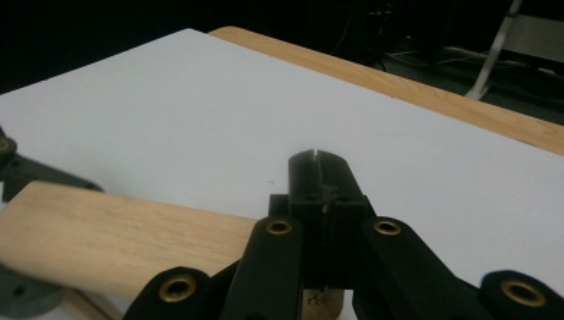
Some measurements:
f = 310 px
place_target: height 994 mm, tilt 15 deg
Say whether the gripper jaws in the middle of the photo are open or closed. closed
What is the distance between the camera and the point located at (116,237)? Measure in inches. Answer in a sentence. Seen from the camera, the point located at (116,237) lies at a depth of 4.0in.
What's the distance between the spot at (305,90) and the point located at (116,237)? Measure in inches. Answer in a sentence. The straight-line distance between the spot at (305,90) and the point located at (116,237) is 13.3in.
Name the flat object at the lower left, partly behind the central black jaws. a wooden board
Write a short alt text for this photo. A black robotic gripper in front of a light wooden board over a white-topped table.
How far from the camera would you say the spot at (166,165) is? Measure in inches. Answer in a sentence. The distance between the camera and the spot at (166,165) comes out to 12.0in.
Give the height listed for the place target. 994 mm
